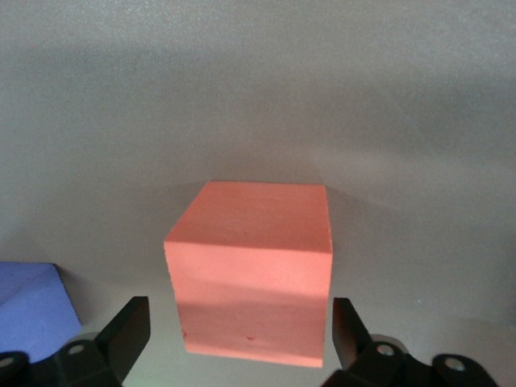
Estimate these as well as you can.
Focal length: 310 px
side offset the block at 250,253	right 7 millimetres
